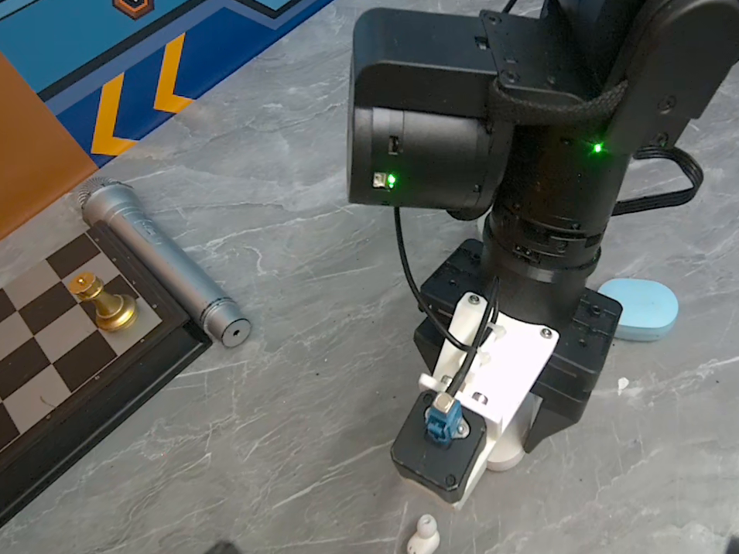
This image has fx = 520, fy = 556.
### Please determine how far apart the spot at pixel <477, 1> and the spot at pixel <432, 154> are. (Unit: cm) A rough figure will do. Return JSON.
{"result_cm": 58}

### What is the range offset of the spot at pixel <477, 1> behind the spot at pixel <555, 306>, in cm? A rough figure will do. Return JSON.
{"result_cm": 44}

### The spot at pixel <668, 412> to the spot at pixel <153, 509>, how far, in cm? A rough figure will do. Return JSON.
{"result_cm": 36}

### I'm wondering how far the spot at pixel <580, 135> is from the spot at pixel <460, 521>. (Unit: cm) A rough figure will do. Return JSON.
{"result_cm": 24}

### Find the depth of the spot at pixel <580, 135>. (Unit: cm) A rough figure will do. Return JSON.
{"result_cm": 19}

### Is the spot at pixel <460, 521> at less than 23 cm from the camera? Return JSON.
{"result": false}

